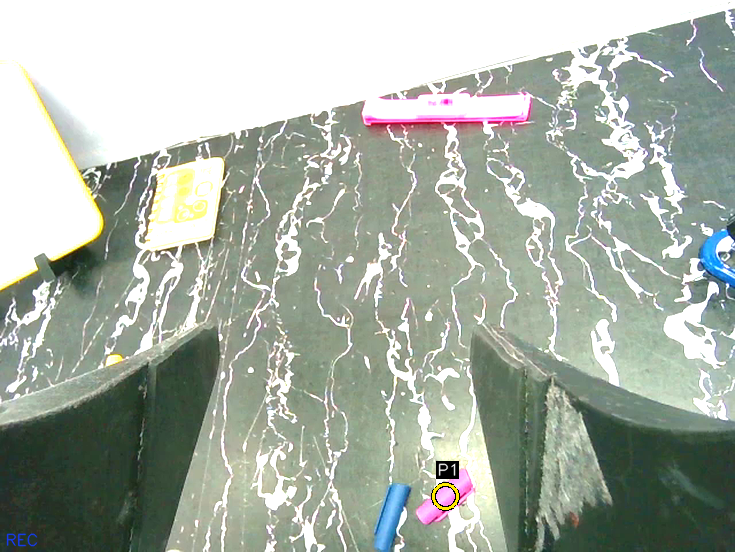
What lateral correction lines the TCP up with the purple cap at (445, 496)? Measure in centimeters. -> Right 5.6 cm
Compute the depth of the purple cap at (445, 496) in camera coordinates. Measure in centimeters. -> About 28.4 cm
